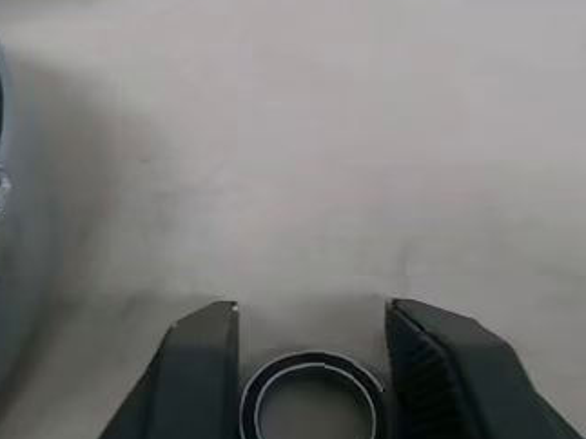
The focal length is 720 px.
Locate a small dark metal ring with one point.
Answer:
(314, 423)

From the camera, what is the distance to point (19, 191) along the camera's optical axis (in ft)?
0.29

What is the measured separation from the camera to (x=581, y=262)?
0.12 meters

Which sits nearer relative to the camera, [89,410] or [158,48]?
[89,410]

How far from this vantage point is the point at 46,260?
10.7 centimetres

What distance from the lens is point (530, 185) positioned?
123 millimetres

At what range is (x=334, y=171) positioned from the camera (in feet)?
0.41

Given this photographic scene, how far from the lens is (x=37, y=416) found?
3.74 inches

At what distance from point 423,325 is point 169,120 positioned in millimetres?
66

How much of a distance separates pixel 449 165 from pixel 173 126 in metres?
0.05

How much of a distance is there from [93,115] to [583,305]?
0.287ft

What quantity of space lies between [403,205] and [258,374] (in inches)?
1.56

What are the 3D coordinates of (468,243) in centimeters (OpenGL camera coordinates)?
(2.8, -0.4, -11.6)

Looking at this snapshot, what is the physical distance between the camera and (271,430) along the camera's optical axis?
95 mm

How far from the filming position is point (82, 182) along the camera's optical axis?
0.392 feet

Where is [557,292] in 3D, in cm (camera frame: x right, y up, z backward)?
(4.0, -1.1, -11.1)
